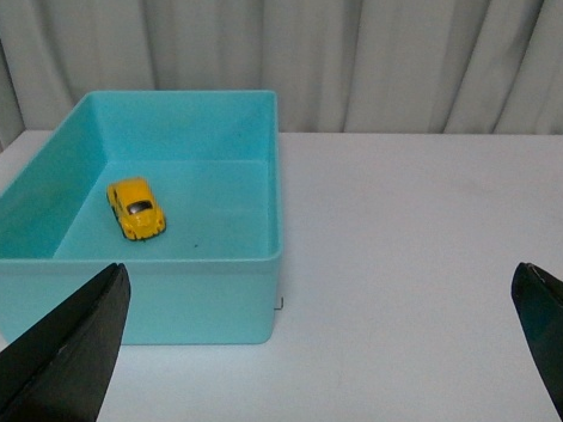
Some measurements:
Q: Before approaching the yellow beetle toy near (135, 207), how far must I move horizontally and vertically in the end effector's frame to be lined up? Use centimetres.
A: 14.6 cm left, 20.9 cm down
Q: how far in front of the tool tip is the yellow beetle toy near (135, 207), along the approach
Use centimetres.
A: 32.3 cm
